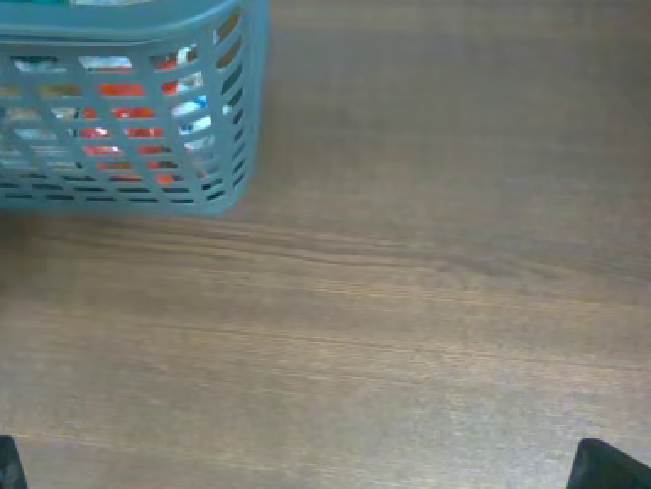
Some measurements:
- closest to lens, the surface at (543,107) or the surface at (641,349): the surface at (641,349)
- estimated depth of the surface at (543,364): 46 centimeters
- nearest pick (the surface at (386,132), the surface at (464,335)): the surface at (464,335)
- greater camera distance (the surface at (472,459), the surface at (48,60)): the surface at (472,459)
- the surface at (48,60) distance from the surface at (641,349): 49 centimeters
